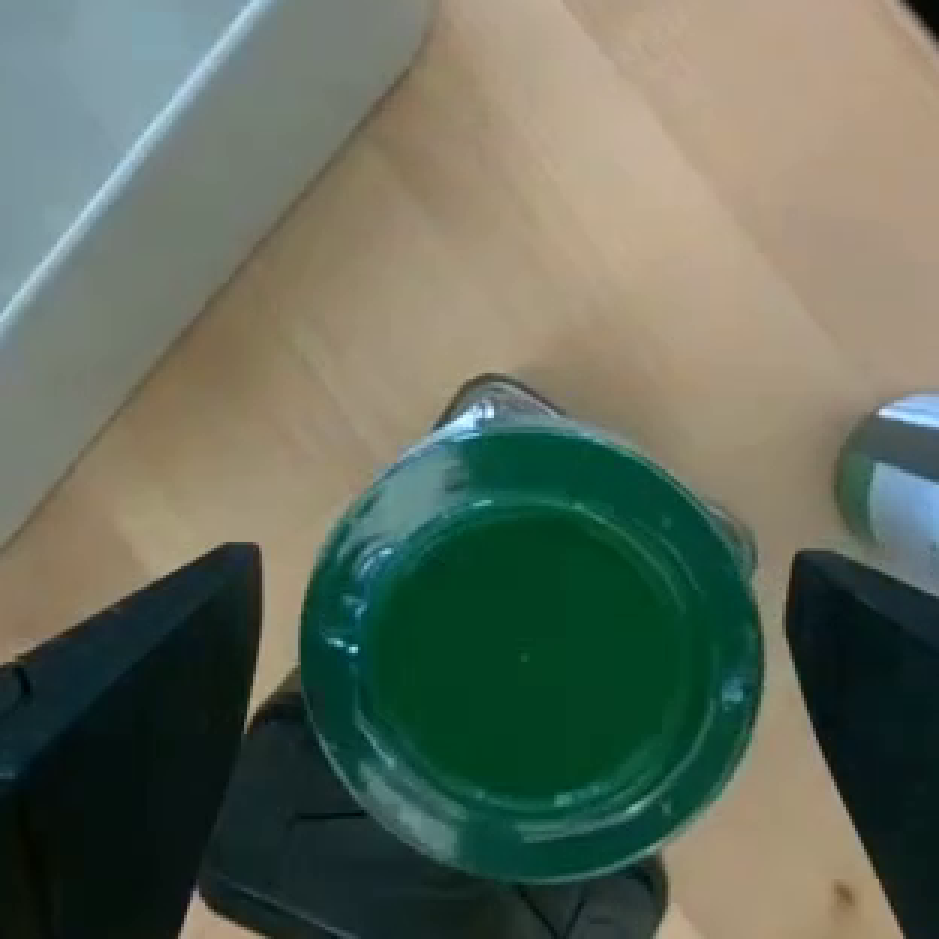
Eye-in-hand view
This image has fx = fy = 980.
Let me know whether the green-capped jar seen at 531,624 exceeds 20 mm in width.
Answer:
yes
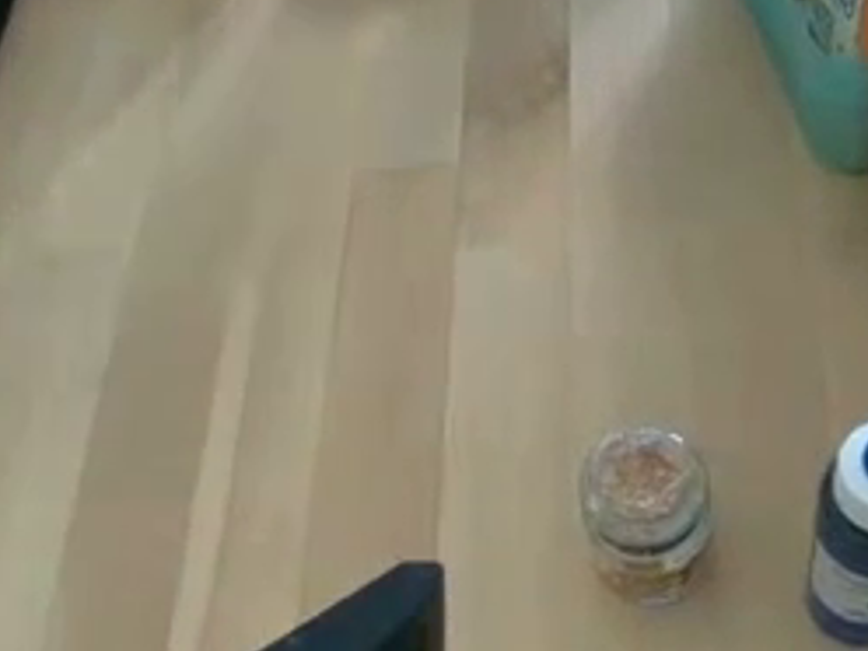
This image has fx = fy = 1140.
Let me know whether the tiny jar seen at 645,481 exceeds 20 mm in width.
Answer:
yes
